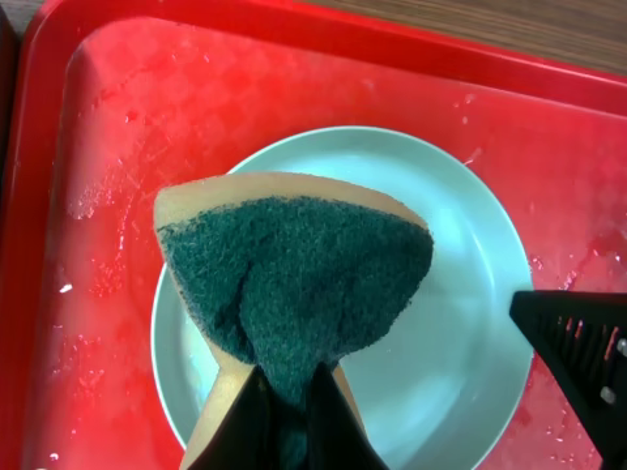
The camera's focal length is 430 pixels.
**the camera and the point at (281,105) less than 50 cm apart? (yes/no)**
Yes

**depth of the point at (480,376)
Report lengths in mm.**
Approximately 231 mm

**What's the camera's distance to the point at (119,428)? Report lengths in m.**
Approximately 0.191 m

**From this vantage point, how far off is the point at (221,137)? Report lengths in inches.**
Approximately 7.9 in

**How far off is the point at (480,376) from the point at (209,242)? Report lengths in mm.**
Approximately 199 mm

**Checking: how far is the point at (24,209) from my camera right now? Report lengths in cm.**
Approximately 17.4 cm

